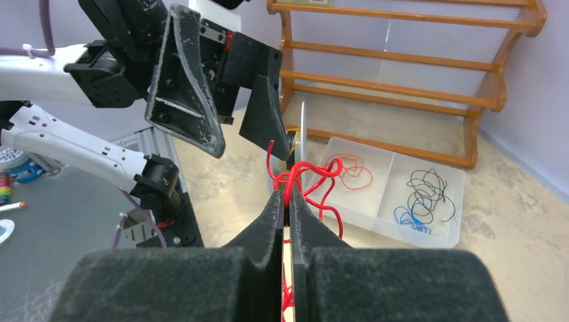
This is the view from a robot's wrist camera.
In this picture, how far from the camera is the surface at [429, 16], in cm? Number only. 51.7
ok so the surface at [508, 37] and the surface at [462, 43], which one is further away from the camera in this shot surface at [462, 43]
In three-dimensional space, how far apart are the surface at [429, 16] and the surface at [504, 143], in cm? Number only. 38.8
Tell me the distance from the viewpoint to the surface at [504, 143]. Measure in cm. Number only. 69.6
Depth of the surface at [296, 29] from the viewer, in cm? Number only. 80.2
